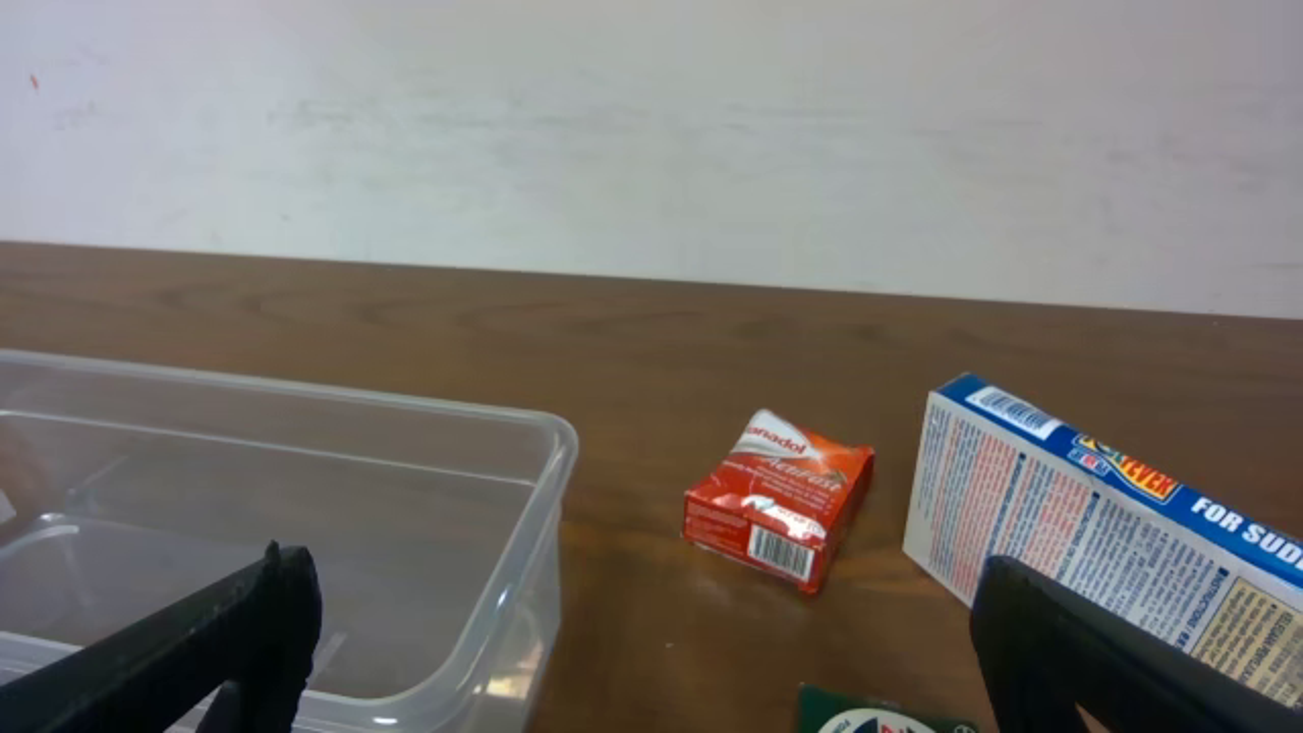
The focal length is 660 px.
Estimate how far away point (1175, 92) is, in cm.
48.7
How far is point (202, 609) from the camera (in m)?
0.072
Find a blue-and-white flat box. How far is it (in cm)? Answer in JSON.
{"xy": [1102, 516], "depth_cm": 22.5}
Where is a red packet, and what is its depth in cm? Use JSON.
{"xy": [780, 499], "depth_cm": 30.9}
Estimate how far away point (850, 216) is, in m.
0.565
